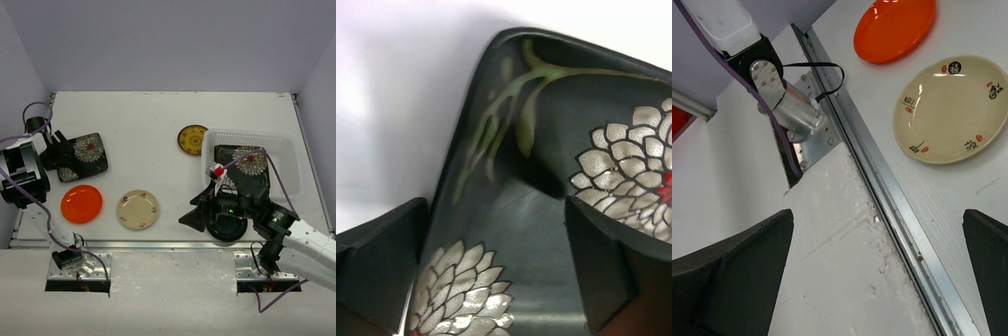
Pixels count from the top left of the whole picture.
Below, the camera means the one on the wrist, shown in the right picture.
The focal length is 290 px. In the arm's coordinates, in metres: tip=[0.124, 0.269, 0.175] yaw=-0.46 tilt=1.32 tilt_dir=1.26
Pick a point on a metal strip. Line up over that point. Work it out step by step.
Metal strip: at (884, 206)
Where the gripper would land: (968, 259)
Error right in the picture ≈ -0.098 m
Error up in the picture ≈ 0.074 m
Picture right, in the arm's axes = (cos(yaw), sin(yaw)) = (cos(-0.46), sin(-0.46)) = (0.896, -0.444)
Picture up, in the arm's axes = (-sin(yaw), cos(yaw)) = (0.444, 0.896)
Move = error right × picture right + error up × picture up = -0.098 × (0.896, -0.444) + 0.074 × (0.444, 0.896) = (-0.055, 0.110) m
New position = tip + move = (0.124, 0.269) + (-0.055, 0.110) = (0.069, 0.379) m
Length of the move = √((-0.055)² + 0.110²) = 0.123 m
Lined up before moving (within 0.02 m)? 0.123 ≥ 0.02, so no
